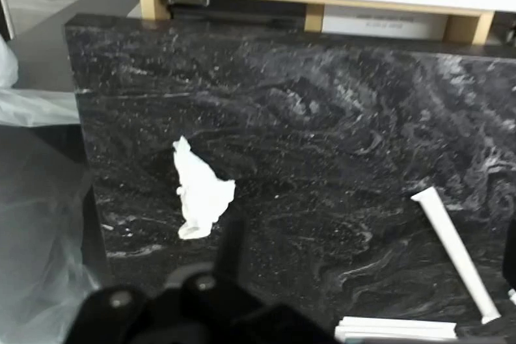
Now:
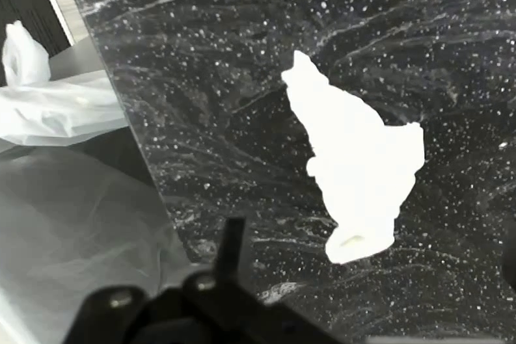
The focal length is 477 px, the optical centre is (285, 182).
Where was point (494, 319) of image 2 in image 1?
[267, 283]
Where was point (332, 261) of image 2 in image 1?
[180, 237]
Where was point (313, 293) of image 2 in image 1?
[170, 253]
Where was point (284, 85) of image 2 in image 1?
[173, 148]
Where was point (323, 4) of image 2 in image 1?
[199, 118]
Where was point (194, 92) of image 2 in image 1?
[125, 139]
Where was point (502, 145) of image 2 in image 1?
[276, 196]
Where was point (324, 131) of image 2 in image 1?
[190, 172]
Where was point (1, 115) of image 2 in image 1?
out of view
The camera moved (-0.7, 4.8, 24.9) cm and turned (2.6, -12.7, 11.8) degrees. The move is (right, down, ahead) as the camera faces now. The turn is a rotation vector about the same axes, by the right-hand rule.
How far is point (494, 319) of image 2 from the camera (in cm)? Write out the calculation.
Match in image 1: (267, 283)
Lens distortion: small
With the camera's turn undone = (267, 283) rotated by (-2.6, 12.7, -11.8) degrees = (398, 299)
Shift in x = 398 - 494 = -96 px
Pixels from centre = 398 - 285 = 113 px
Depth = (focal length × move right - pixels from centre × move ahead) / shift = (477 × (-0.7) - 113 × 24.9) / (-96) = (-333.9 - 2813.7) / (-96) = -3147.6 / (-96) = 32.8 cm
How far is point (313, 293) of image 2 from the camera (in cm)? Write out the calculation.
Match in image 1: (170, 253)
Lens distortion: small
With the camera's turn undone = (170, 253) rotated by (-2.6, 12.7, -11.8) degrees = (295, 284)
Shift in x = 295 - 313 = -18 px
Pixels from centre = 295 - 285 = 10 px
Depth = (focal length × move right - pixels from centre × move ahead) / shift = (477 × (-0.7) - 10 × 24.9) / (-18) = (-333.9 - 249) / (-18) = -582.9 / (-18) = 32.4 cm
